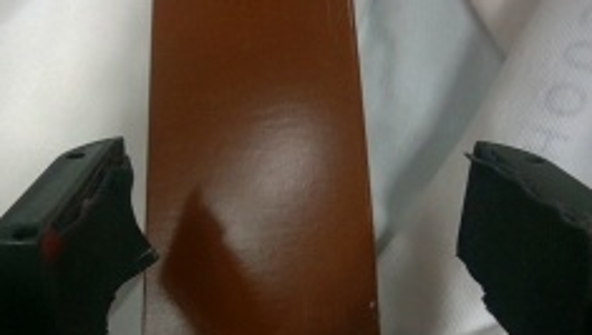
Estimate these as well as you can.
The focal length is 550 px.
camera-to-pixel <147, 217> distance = 11.7 centimetres.
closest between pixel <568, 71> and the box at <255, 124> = The box at <255, 124>.
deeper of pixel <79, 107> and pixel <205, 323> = Pixel <79, 107>.
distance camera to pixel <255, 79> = 12.3 centimetres.
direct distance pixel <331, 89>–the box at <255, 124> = 1.8 centimetres.
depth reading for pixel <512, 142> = 14.5 centimetres.
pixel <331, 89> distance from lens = 12.0 centimetres.
